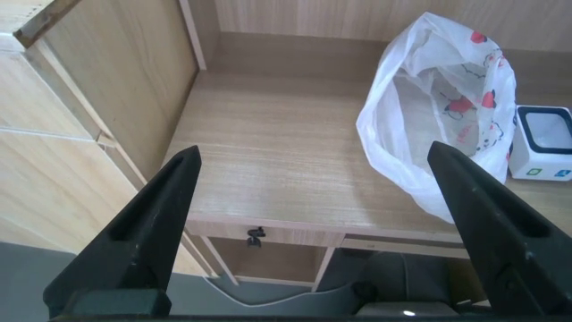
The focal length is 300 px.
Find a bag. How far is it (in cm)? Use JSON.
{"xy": [441, 95], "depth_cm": 58.2}
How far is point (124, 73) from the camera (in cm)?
41.1
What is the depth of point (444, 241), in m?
0.45
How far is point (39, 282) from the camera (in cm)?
107.8
